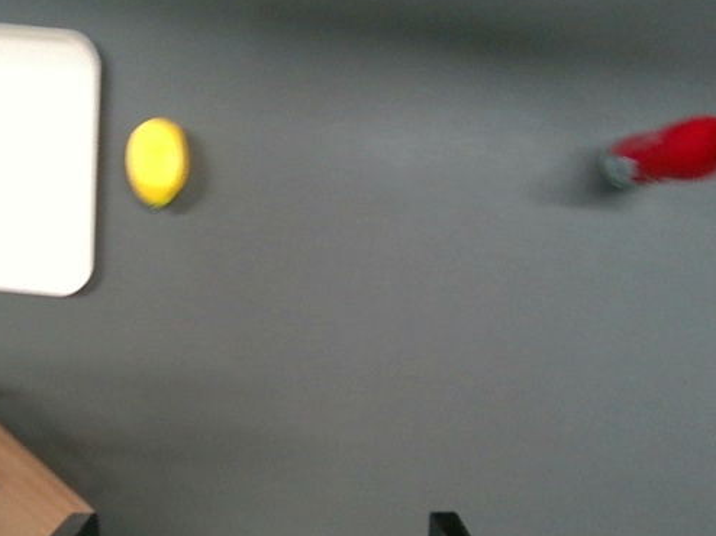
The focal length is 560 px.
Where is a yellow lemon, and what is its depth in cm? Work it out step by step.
Location: (157, 148)
Endpoints: (157, 118), (157, 206)
Size in pixels = 206 − 118 = 88 px
Actual size ≈ 8.6 cm
Depth = focal length × actual size ÷ size in pixels = 560 × 8.6 ÷ 88 = 54.7 cm
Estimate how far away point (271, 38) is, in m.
0.564
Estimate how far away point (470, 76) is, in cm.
56.5
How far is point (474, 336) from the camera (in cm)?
61.6
